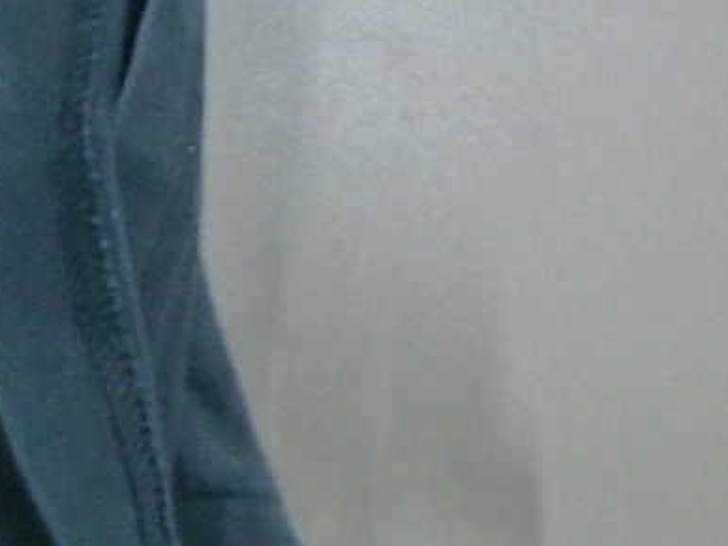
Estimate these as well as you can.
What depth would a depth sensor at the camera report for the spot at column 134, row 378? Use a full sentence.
The depth of the spot at column 134, row 378 is 15.9 centimeters.
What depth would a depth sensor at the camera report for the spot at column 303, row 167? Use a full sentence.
The depth of the spot at column 303, row 167 is 17.9 centimeters.
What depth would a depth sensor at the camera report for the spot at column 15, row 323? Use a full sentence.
The depth of the spot at column 15, row 323 is 15.7 centimeters.
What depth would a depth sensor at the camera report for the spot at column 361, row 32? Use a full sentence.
The depth of the spot at column 361, row 32 is 18.7 centimeters.
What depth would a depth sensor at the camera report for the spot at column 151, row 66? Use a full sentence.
The depth of the spot at column 151, row 66 is 16.7 centimeters.
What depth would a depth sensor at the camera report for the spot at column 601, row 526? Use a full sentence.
The depth of the spot at column 601, row 526 is 19.2 centimeters.
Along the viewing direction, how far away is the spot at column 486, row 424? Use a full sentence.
In camera coordinates, the spot at column 486, row 424 has a depth of 18.5 centimeters.
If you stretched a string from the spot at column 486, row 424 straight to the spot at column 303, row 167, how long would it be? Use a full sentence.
The spot at column 486, row 424 and the spot at column 303, row 167 sit about 6.7 centimeters from each other.
